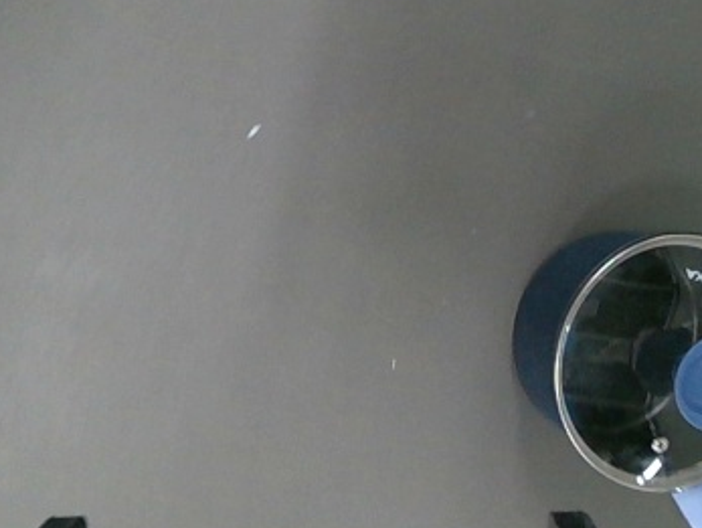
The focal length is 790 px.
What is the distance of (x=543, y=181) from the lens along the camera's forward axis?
1.847ft

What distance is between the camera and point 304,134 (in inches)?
20.73

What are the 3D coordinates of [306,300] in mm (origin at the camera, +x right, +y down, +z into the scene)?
(-30, 25, 540)

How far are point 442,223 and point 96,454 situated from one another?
283mm

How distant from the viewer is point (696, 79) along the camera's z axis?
1.889 ft

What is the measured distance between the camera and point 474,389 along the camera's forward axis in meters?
0.572

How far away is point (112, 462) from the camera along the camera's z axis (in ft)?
1.734

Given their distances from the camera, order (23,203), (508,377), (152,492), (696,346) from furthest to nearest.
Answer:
(508,377) > (152,492) > (23,203) > (696,346)

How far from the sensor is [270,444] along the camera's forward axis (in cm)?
54.8

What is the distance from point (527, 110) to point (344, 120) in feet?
0.432

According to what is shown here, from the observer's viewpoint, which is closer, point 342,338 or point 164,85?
point 164,85

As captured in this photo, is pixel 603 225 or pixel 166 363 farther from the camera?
pixel 603 225

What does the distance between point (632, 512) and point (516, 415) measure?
13.1 centimetres

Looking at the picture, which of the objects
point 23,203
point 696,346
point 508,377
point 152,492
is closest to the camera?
point 696,346

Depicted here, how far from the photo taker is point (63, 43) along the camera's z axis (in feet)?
1.614

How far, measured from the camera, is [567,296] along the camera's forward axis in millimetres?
501

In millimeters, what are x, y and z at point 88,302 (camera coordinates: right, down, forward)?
(-171, 25, 513)

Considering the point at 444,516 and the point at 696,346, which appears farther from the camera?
the point at 444,516

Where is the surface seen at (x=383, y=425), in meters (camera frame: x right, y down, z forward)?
(0.023, 0.116, 0.562)

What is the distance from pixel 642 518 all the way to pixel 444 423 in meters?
0.188

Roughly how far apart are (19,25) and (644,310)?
1.422 ft

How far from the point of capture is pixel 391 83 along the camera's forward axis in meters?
0.534

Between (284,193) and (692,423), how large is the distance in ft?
0.967
